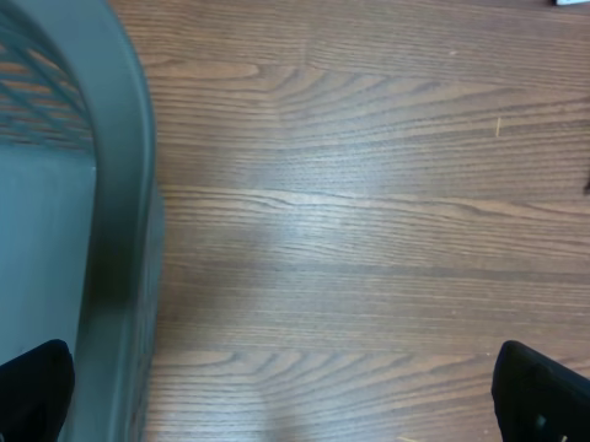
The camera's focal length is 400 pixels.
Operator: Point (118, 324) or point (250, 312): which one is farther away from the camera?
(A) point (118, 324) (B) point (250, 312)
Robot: B
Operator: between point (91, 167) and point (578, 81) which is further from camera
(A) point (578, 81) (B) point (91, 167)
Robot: A
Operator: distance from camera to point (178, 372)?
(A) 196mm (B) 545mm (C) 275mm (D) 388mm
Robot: D
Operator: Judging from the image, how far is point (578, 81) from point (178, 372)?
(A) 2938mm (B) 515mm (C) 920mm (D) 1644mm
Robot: B
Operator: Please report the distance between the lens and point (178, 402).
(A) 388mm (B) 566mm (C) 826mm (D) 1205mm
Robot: A
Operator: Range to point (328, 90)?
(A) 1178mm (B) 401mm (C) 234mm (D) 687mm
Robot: B
